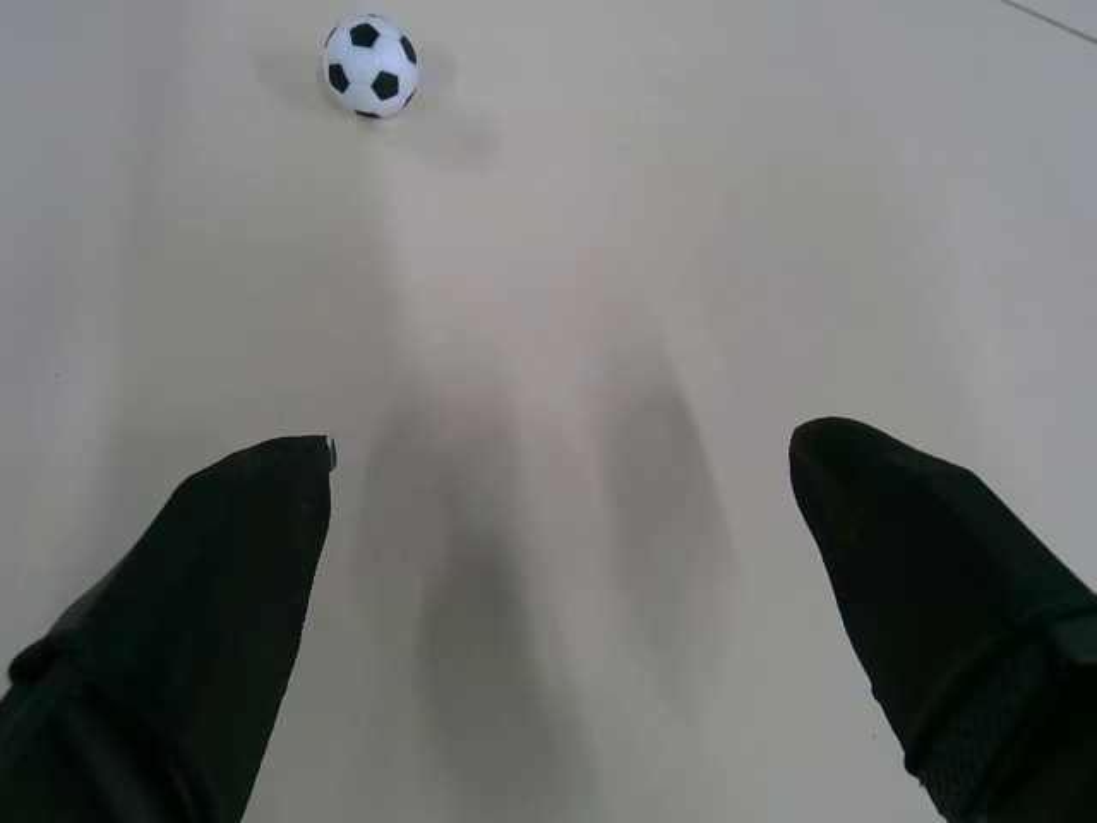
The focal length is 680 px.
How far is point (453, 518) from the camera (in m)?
0.126
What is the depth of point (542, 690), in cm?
11.4
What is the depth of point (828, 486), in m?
0.088
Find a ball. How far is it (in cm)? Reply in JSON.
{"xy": [369, 67], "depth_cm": 15.0}
